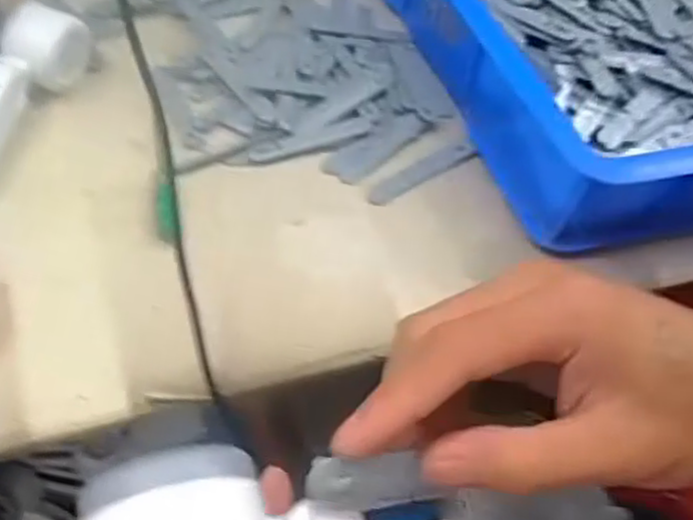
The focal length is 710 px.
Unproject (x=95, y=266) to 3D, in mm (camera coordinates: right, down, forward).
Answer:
(-157, 4, 428)

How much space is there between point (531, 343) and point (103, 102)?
1.245ft

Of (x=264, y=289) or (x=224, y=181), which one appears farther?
(x=224, y=181)

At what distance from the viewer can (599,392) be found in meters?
0.260

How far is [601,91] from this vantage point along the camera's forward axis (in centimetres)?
52.0

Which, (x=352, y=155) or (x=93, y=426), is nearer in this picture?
(x=93, y=426)

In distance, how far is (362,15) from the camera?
60.0 centimetres

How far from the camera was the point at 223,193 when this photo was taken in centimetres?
46.8

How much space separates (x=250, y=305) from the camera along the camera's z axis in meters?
0.420

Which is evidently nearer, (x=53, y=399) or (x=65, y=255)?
(x=53, y=399)

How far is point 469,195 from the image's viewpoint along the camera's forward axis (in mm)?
498

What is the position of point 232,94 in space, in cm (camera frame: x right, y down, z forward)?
(-8.6, -12.4, 51.6)

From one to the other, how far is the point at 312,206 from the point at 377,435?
247 millimetres

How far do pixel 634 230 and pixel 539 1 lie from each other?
7.10 inches

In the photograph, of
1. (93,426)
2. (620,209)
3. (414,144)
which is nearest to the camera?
(93,426)

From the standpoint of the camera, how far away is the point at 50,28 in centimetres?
48.0

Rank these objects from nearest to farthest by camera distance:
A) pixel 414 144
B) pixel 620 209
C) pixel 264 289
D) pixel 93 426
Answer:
pixel 93 426
pixel 264 289
pixel 620 209
pixel 414 144

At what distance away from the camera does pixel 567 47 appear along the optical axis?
0.518m

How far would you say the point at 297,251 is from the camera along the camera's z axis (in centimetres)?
45.1

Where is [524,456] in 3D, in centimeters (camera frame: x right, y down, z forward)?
(5.8, 6.4, 26.1)

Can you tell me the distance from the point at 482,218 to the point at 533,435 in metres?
0.242

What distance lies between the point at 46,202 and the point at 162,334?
0.131 m

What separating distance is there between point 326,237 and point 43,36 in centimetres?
25.5
